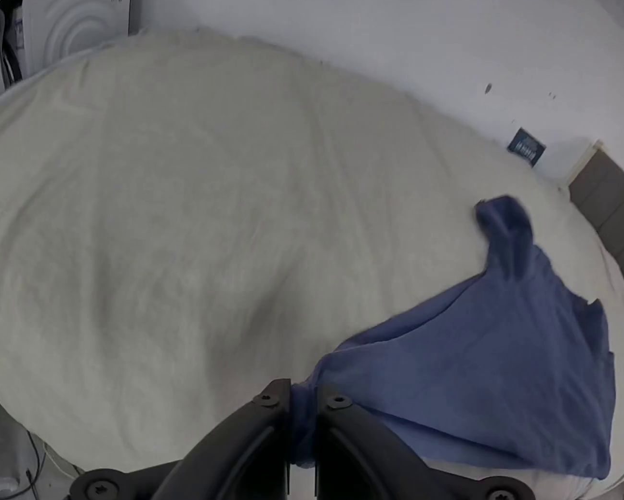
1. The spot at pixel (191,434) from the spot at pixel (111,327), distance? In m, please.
0.098
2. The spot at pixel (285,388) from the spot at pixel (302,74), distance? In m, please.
0.733
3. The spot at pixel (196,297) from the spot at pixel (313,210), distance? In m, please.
0.155
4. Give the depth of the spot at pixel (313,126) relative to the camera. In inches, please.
16.5
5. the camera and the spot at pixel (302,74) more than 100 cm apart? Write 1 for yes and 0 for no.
0
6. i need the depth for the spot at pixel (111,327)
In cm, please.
16.5
